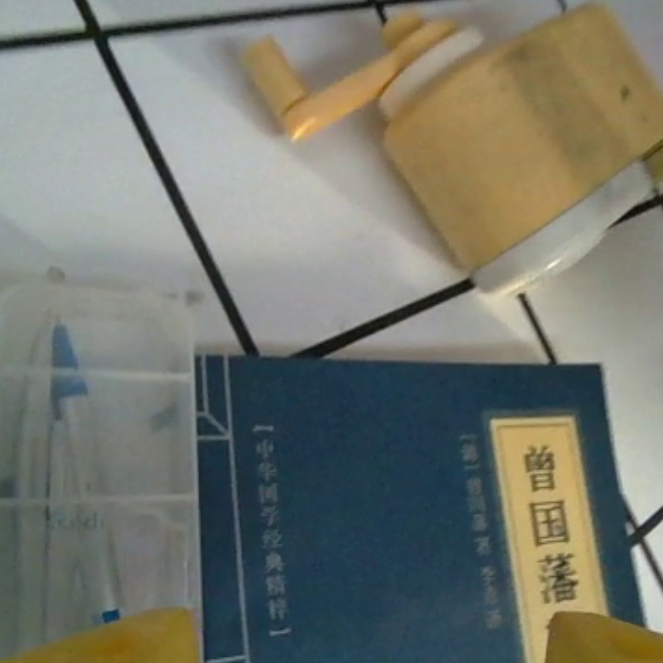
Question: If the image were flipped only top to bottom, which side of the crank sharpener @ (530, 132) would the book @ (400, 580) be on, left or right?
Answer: left

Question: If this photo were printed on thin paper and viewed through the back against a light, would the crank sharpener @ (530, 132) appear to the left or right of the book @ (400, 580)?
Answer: left

